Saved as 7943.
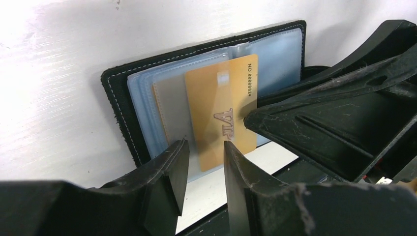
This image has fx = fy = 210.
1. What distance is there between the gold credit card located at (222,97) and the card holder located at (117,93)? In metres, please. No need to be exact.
0.07 m.
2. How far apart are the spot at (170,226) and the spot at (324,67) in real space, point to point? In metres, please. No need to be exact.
0.18 m.
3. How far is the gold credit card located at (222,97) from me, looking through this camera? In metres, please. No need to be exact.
0.15 m.
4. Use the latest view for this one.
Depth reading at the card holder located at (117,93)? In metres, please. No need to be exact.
0.12 m.
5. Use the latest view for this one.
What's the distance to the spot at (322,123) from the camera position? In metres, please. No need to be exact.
0.14 m.
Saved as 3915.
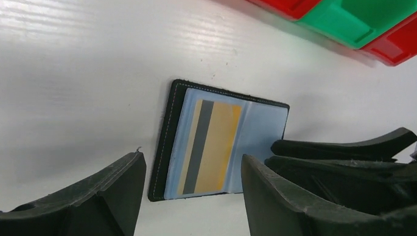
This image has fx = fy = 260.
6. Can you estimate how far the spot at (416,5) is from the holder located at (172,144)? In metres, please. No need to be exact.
0.27 m.
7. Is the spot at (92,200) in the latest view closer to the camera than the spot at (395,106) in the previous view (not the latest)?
Yes.
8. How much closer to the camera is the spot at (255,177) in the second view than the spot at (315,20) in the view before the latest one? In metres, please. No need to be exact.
0.07 m.
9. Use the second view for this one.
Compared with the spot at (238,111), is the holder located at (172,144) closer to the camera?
Yes.
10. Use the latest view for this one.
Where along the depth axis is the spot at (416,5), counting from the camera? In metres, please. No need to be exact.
0.27 m.
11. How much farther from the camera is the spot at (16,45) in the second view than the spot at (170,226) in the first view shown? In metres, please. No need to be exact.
0.06 m.
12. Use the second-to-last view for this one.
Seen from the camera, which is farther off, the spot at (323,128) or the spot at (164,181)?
The spot at (323,128).
